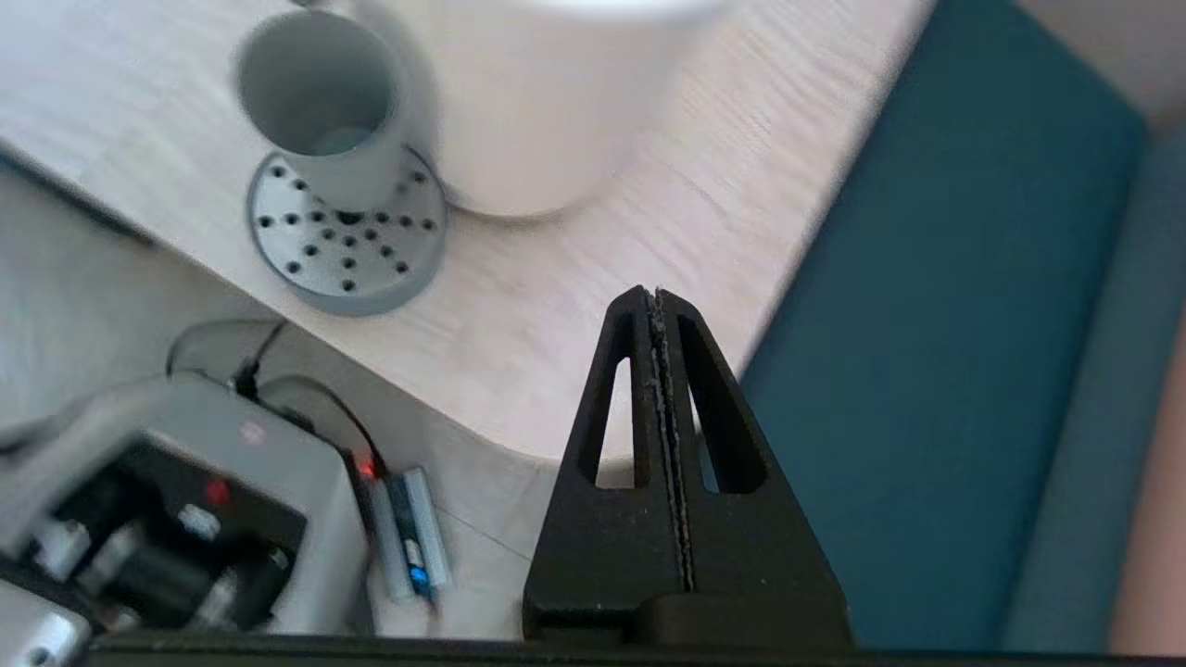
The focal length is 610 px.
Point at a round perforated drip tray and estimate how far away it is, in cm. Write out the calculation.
Position in the image: (356, 260)
Edge pixels: (254, 236), (446, 231)
Size in the image = √((446 − 254)² + (236 − 231)²) = 192 px
True size ≈ 11.7 cm
Distance = focal length × true size / size in the image = 610 × 11.7 / 192 = 37.2 cm
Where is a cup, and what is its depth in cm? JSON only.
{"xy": [322, 95], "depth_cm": 34.3}
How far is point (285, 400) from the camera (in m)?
1.114
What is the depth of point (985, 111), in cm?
103.1
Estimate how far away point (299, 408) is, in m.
1.114
